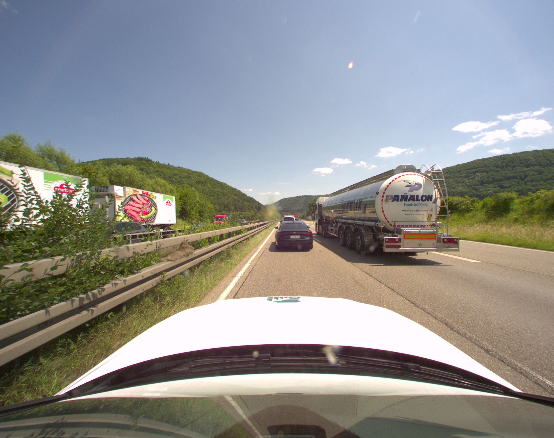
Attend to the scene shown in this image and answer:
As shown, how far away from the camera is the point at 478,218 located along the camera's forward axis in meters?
29.1

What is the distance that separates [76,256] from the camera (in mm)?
2160

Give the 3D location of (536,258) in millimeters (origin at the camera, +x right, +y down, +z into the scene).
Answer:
(9331, 1471, 7567)

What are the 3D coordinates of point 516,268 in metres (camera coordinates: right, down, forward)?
(6.76, 1.45, 5.96)

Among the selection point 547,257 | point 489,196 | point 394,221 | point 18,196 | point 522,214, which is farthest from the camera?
point 489,196

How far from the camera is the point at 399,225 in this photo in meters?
6.94

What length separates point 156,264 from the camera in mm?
3914

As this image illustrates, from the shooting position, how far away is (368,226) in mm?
8532

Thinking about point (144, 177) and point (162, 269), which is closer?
point (162, 269)

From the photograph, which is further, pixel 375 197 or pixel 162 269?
pixel 375 197

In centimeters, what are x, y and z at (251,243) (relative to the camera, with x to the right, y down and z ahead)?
(-165, 141, 1169)

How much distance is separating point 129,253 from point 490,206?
40688 mm

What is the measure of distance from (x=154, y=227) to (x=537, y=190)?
3801cm

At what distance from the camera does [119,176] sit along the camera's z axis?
32.2m

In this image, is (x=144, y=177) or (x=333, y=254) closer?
(x=333, y=254)

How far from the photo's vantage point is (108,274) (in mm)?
2439

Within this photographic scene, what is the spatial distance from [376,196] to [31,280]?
8148mm

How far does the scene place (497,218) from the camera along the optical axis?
26639 mm

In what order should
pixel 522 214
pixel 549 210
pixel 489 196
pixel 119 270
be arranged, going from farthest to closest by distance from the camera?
pixel 489 196 → pixel 522 214 → pixel 549 210 → pixel 119 270

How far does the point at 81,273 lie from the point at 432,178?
880cm

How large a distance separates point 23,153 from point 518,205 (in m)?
40.4

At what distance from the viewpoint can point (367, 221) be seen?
8.64 metres

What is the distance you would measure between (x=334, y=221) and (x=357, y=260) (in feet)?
30.0
